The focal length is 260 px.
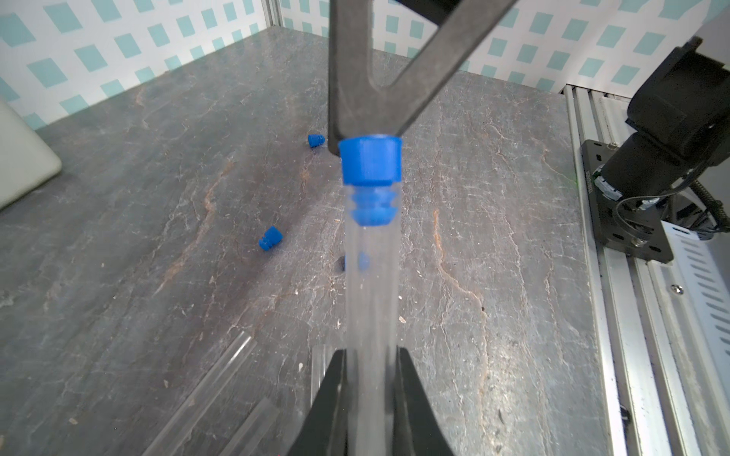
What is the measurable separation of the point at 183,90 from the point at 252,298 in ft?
1.358

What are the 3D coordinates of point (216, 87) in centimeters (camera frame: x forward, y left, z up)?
(45.2, 27.1, 22.3)

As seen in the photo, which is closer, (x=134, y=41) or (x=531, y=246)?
(x=531, y=246)

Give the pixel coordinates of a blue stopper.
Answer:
(370, 160)

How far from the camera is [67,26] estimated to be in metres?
0.379

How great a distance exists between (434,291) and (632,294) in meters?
0.199

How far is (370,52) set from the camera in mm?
62

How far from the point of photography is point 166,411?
17.4 centimetres

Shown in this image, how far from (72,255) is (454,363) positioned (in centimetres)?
35.8

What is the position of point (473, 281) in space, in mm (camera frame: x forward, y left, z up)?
(247, -100, -55)

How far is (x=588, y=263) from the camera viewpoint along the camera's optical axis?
0.272m

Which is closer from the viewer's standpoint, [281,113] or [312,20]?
[281,113]

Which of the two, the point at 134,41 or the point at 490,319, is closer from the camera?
the point at 490,319

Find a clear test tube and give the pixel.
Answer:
[371,299]

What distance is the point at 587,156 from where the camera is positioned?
37.1 centimetres

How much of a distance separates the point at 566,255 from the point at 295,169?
32.6 cm

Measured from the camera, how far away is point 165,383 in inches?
7.21

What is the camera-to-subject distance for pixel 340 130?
6.1 cm

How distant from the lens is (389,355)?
0.066m
